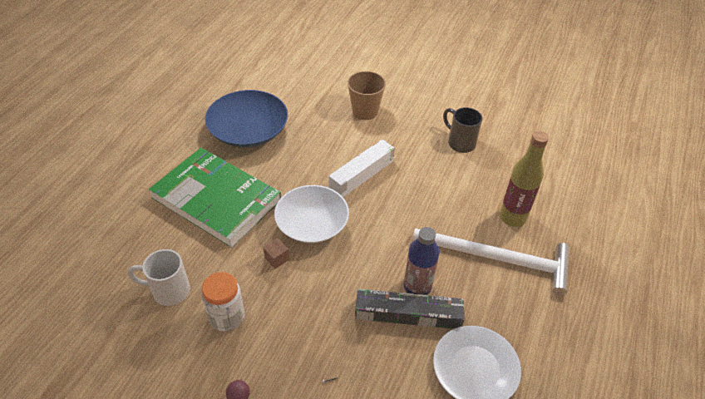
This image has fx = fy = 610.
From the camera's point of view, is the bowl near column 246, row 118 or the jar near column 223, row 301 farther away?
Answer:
The bowl.
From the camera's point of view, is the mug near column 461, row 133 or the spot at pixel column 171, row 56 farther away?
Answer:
The spot at pixel column 171, row 56.
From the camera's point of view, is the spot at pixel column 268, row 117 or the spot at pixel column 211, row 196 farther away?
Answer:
The spot at pixel column 268, row 117.
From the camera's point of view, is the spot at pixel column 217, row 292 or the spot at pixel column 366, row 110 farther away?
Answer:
The spot at pixel column 366, row 110.
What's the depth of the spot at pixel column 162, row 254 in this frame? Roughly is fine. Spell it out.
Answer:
One hundred thirteen centimetres.
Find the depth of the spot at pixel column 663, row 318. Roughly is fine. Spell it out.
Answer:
One hundred fifteen centimetres.
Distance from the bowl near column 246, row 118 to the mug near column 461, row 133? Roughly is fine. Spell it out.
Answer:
Fifty-two centimetres.
